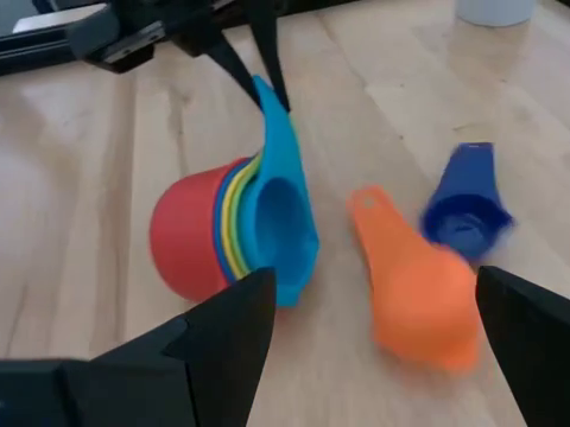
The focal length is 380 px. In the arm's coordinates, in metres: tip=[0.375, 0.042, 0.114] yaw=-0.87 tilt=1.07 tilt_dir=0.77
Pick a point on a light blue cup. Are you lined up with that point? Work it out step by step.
Light blue cup: pixel (279, 241)
Spot straight below the gripper: (387, 400)
Error right in the image ≈ -0.057 m
Error up in the image ≈ 0.082 m
Image right, in the arm's axes = (cos(yaw), sin(yaw)) = (cos(-0.87), sin(-0.87)) = (0.645, -0.764)
Image up, in the arm's axes = (-sin(yaw), cos(yaw)) = (0.764, 0.645)
Move = error right × image right + error up × image up = -0.057 × (0.645, -0.764) + 0.082 × (0.764, 0.645) = (0.026, 0.096) m
New position = tip + move = (0.375, 0.042) + (0.026, 0.096) = (0.401, 0.138) m
Length of the move = √(0.026² + 0.096²) = 0.099 m
Lined up (within 0.02 m)? 0.099 ≥ 0.02, so no
